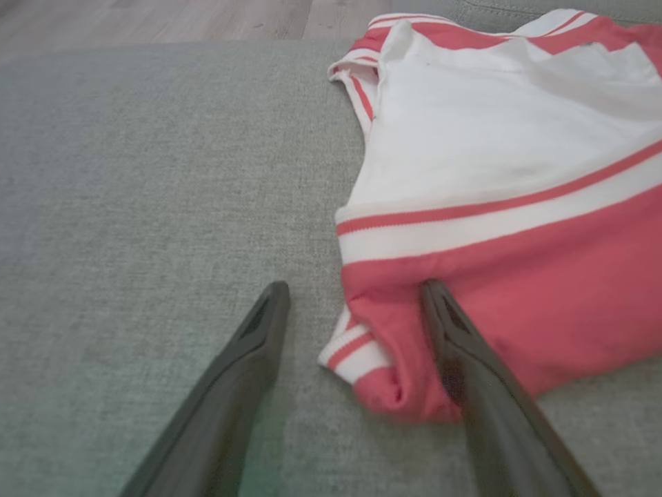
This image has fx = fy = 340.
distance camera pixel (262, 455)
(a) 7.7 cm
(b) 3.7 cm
(a) 7.7 cm
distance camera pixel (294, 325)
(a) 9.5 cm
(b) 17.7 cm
(a) 9.5 cm
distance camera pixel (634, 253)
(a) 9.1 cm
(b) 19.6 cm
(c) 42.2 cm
(a) 9.1 cm
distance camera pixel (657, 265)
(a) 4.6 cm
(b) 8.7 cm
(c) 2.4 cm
(b) 8.7 cm
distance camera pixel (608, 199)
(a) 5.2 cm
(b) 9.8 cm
(b) 9.8 cm
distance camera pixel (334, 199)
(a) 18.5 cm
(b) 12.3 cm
(b) 12.3 cm
